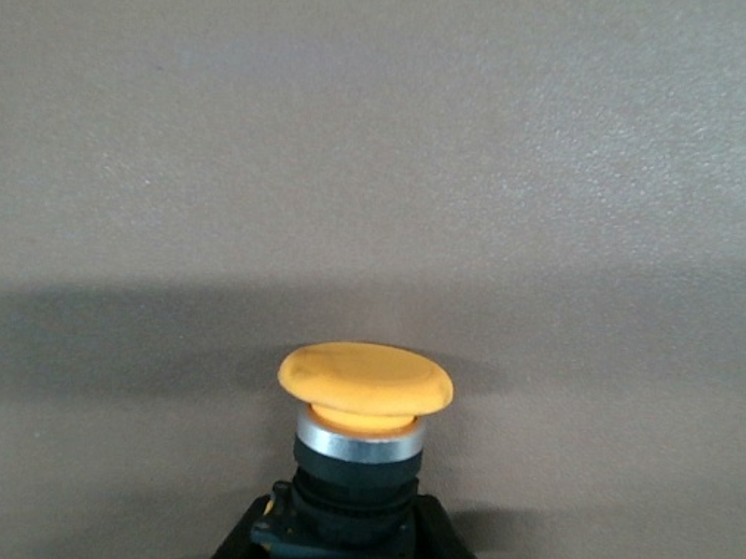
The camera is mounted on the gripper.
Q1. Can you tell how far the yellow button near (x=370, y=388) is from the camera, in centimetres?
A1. 12 cm

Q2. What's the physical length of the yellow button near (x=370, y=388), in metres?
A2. 0.04 m

